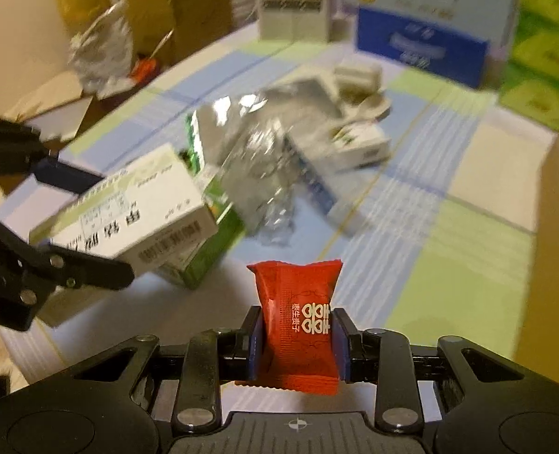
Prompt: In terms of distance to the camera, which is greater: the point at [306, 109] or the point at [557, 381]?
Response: the point at [306, 109]

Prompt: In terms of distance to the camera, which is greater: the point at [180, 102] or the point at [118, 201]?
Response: the point at [180, 102]

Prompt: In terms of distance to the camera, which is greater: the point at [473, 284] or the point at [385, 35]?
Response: the point at [385, 35]

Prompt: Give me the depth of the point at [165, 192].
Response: 19.4 cm

